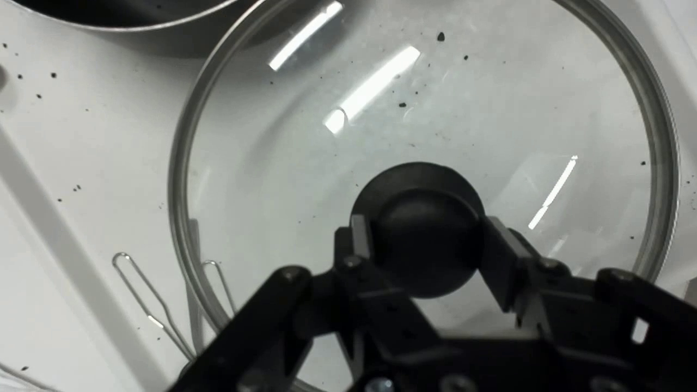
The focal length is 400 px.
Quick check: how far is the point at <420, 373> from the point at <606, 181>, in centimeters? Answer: 27.6 cm
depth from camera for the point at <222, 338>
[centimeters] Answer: 9.2 cm
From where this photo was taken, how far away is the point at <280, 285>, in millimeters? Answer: 112 mm
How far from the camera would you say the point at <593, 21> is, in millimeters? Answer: 198 mm
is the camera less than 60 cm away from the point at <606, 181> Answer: yep
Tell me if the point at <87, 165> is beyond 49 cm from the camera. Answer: nope
